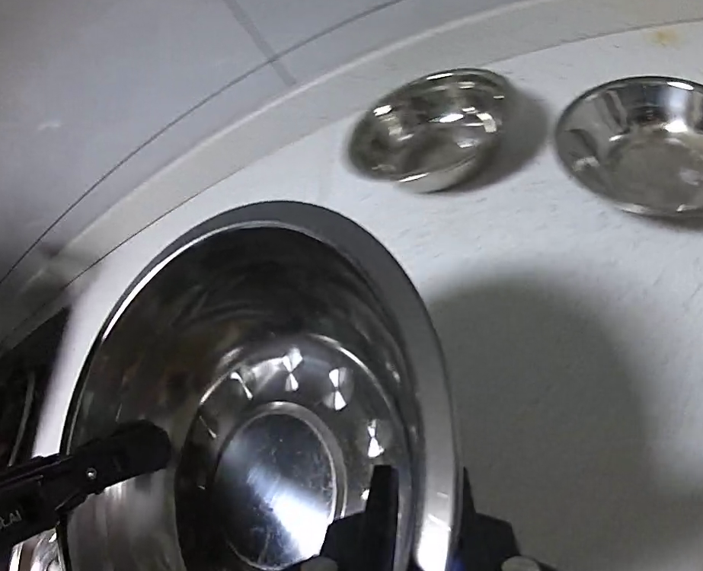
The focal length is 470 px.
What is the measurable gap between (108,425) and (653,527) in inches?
10.03

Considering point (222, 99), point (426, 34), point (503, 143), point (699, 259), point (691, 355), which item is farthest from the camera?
point (222, 99)

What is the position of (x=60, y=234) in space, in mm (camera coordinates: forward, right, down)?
(594, -431, -90)

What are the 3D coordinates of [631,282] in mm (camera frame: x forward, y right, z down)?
(209, 141, -5)

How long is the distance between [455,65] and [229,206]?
0.258 meters

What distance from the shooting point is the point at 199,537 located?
6.78 inches

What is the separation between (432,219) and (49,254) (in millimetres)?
616

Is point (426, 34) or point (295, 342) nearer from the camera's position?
point (295, 342)

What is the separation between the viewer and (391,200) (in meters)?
0.338

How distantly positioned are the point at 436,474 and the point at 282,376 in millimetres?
103

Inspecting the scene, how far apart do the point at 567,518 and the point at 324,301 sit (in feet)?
0.442

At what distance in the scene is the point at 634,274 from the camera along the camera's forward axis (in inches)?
8.29

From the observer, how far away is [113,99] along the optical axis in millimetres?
441

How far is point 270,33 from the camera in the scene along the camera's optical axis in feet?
1.301

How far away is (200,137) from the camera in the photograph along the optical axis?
0.488 metres

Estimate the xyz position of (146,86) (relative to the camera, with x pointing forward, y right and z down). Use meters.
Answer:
(0.434, -0.222, -0.216)

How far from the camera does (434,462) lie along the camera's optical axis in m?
0.089

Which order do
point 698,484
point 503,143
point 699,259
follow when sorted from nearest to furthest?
point 698,484, point 699,259, point 503,143

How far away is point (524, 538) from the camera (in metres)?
0.168

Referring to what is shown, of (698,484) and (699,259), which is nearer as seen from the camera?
(698,484)

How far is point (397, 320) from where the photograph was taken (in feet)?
0.369

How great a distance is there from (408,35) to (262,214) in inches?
12.71

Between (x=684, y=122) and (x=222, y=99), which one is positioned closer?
(x=684, y=122)
